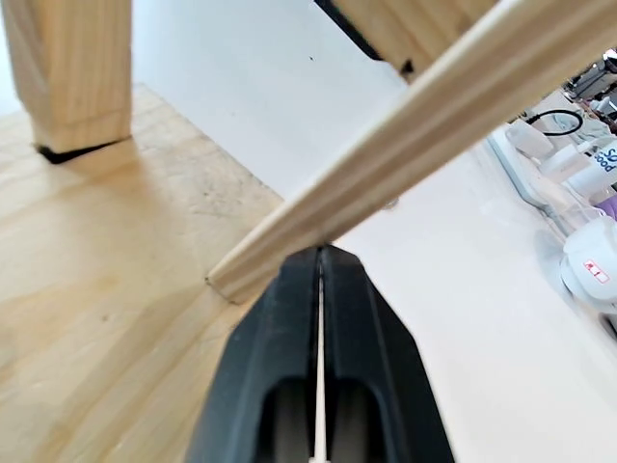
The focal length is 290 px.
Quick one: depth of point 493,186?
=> 16.6 in
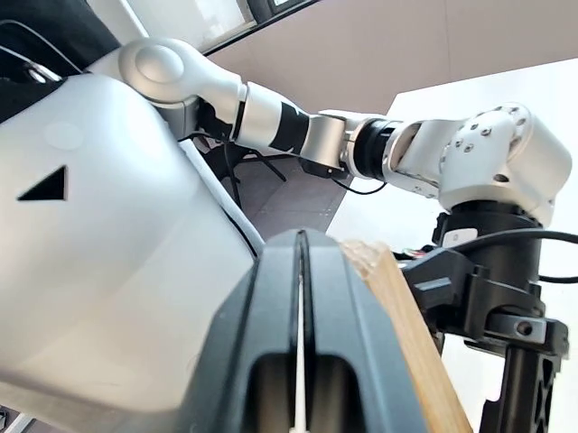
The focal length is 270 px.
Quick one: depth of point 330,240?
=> 3.3 in
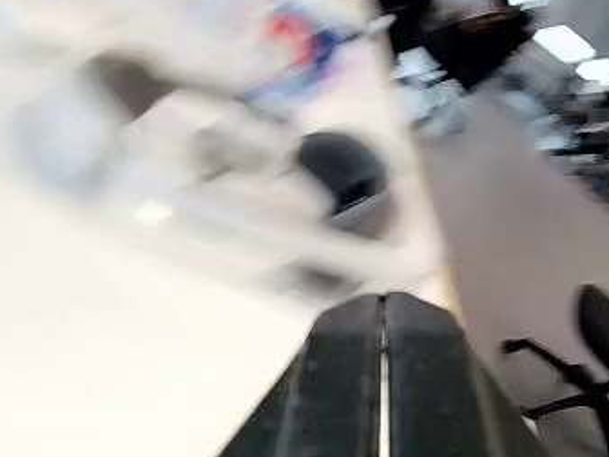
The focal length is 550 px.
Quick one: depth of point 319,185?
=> 20.7 in
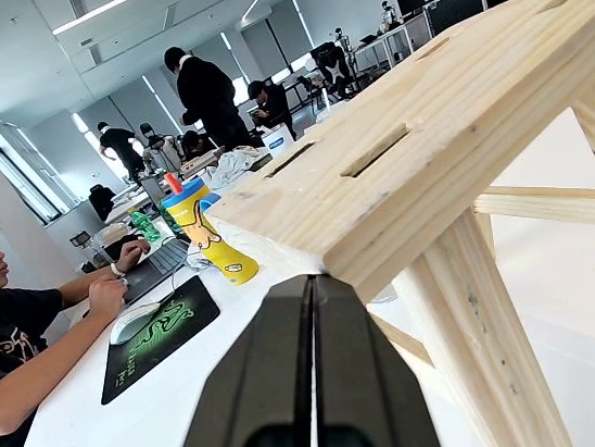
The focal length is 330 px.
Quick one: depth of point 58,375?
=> 27.6 in
